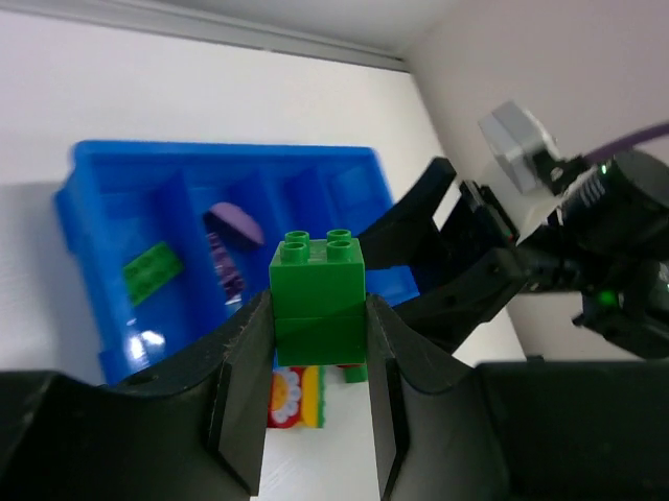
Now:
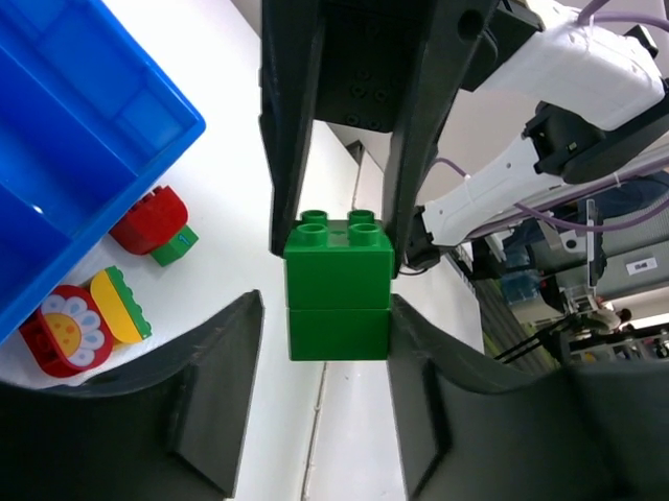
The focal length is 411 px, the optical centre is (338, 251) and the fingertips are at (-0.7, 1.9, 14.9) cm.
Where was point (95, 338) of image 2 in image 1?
[292, 407]
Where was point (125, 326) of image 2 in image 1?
[311, 410]
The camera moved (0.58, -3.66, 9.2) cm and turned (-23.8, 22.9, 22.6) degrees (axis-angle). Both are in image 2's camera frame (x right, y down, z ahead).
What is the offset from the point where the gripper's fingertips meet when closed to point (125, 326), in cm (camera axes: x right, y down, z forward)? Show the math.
Same point in image 1: (311, 410)
Lens distortion: small
With the camera's turn undone = (311, 410) rotated by (23.8, -22.9, -22.6) degrees = (176, 271)
Shift in y = 271 - 326 = -55 px
Pixels from centre = 271 - 251 = 20 px
Depth = (focal length * move down - pixels from centre * move ahead) / shift = (411 * (-3.66) - 20 * 9.2) / (-55) = (-1504.26 - 184) / (-55) = -1688.26 / (-55) = 30.7 cm
Right of the camera = (x - centre x) * depth / focal length = (125 - 338) * 30.7 / 411 = -15.9 cm
Down from the camera = (y - centre y) * depth / focal length = (326 - 251) * 30.7 / 411 = 5.6 cm
From the fingertips = (right, down, depth) - fingertips = (-15.9, 5.6, 30.7) - (-0.7, 1.9, 14.9) = (-15.2, 3.7, 15.8) cm
Would the fingertips close on that exact spot? no
